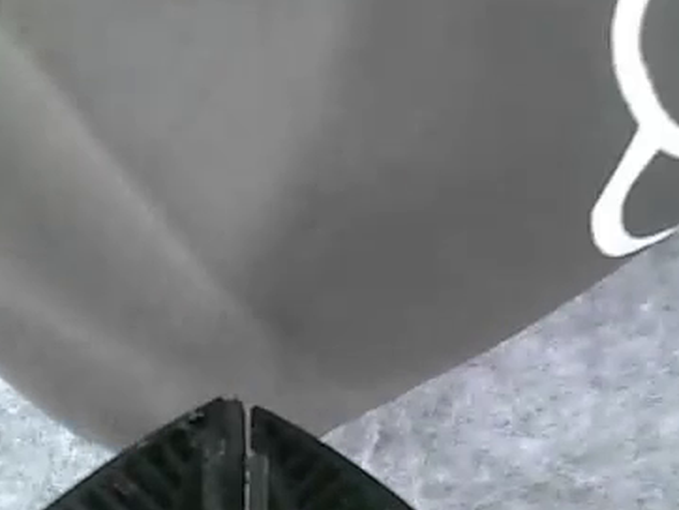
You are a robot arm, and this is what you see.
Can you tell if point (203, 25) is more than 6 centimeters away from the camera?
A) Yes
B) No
A) Yes
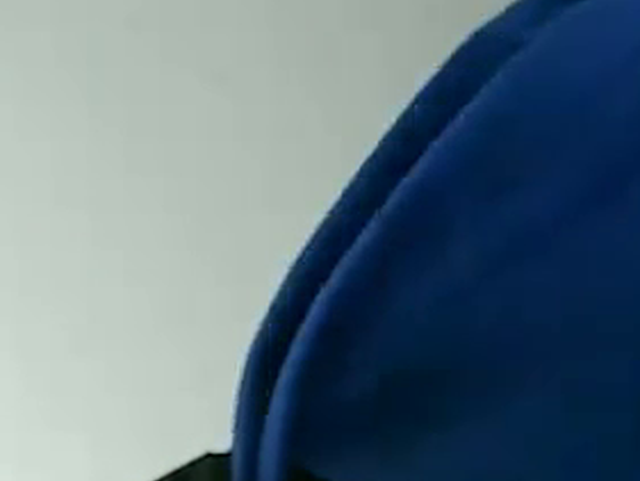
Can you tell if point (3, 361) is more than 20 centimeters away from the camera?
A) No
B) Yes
B) Yes
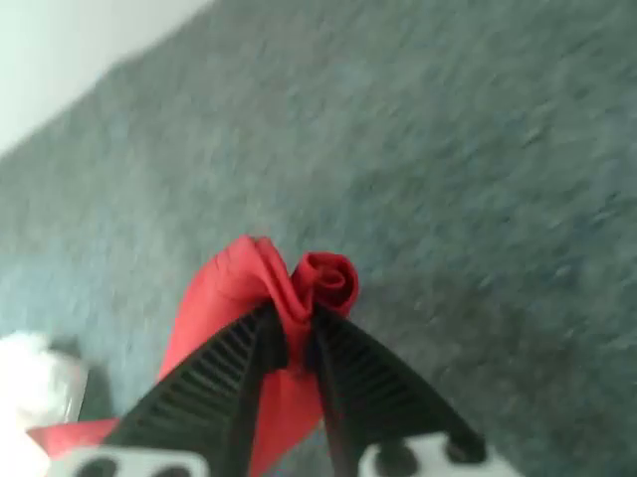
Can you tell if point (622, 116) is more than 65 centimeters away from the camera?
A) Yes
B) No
B) No
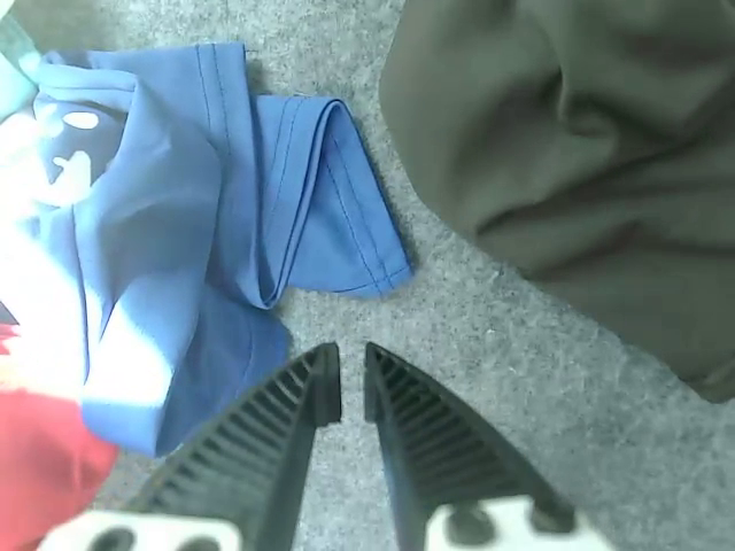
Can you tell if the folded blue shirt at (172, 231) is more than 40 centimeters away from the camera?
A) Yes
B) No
B) No
